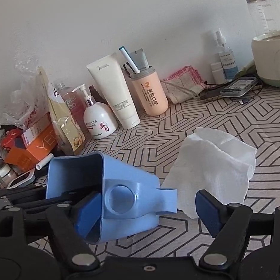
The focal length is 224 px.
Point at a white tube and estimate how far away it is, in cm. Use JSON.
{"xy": [115, 95], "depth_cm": 51.1}
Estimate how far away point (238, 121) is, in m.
0.364
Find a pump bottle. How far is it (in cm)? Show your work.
Pixel: (100, 122)
Edge pixels: (82, 84), (107, 136)
Size in pixels = sqrt((107 - 82)^2 + (136 - 84)^2) = 58 px
Physical size ≈ 14.5 cm
Distance from the camera = focal length * physical size / size in pixels = 224 * 14.5 / 58 = 56.0 cm
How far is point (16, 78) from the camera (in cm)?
63.5
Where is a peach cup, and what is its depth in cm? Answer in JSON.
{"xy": [151, 95], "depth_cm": 50.9}
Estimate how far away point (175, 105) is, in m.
0.557
